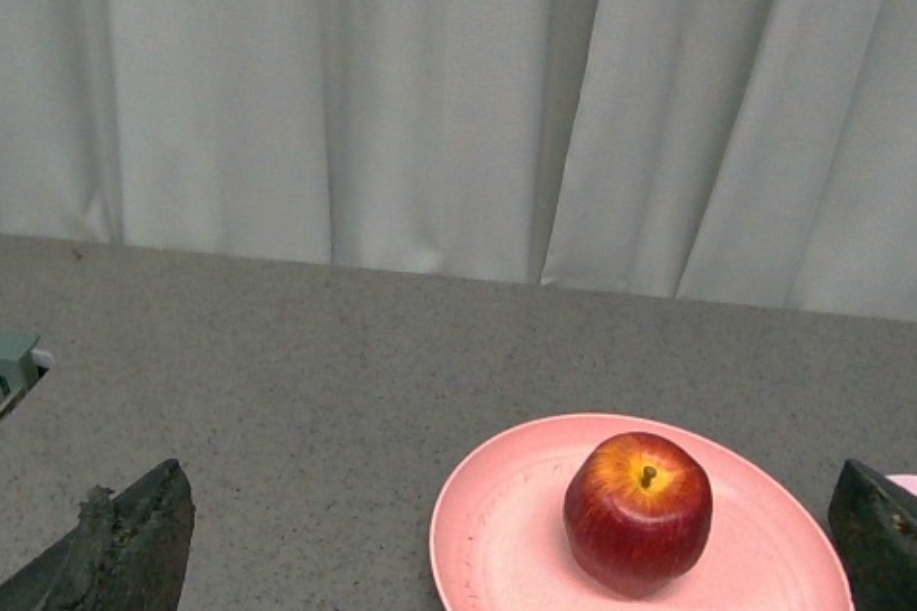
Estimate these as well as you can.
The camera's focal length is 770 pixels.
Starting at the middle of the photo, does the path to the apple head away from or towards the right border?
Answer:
Towards.
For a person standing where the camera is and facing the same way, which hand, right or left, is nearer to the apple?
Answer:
Right.
